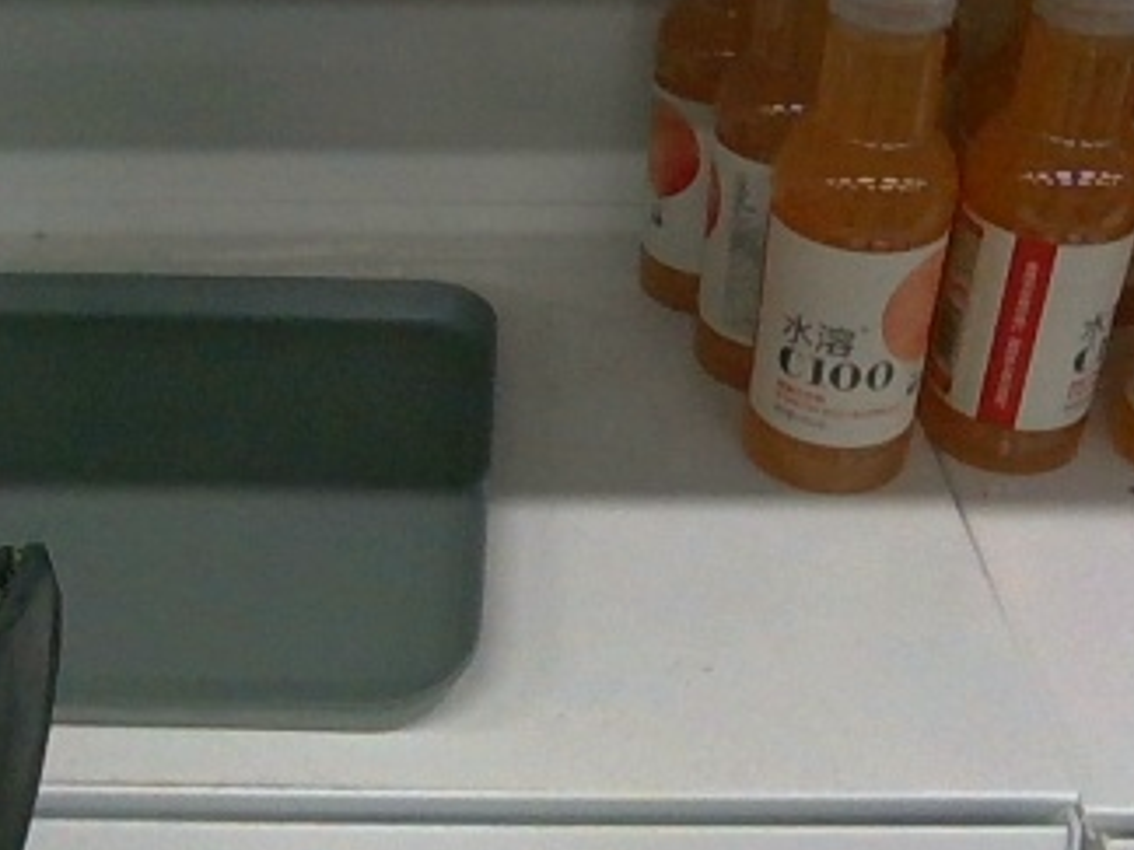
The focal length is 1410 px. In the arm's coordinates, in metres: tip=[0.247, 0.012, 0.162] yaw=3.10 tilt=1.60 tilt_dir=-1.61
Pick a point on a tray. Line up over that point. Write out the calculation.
Tray: pixel (288, 575)
Spot straight below the gripper: below the image
Error right in the image ≈ -0.080 m
Error up in the image ≈ 0.291 m
Image right, in the arm's axes = (cos(yaw), sin(yaw)) = (cos(3.10), sin(3.10)) = (-0.999, 0.042)
Image up, in the arm's axes = (-sin(yaw), cos(yaw)) = (-0.042, -0.999)
Move = error right * image right + error up * image up = -0.080 * (-0.999, 0.042) + 0.291 * (-0.042, -0.999) = (0.068, -0.294) m
Goal = tip + move = (0.247, 0.012) + (0.068, -0.294) = (0.315, -0.282) m
Length of the move = sqrt(0.068^2 + (-0.294)^2) = 0.302 m
Already lined up (within 0.02 m)? 0.302 >= 0.02, so no
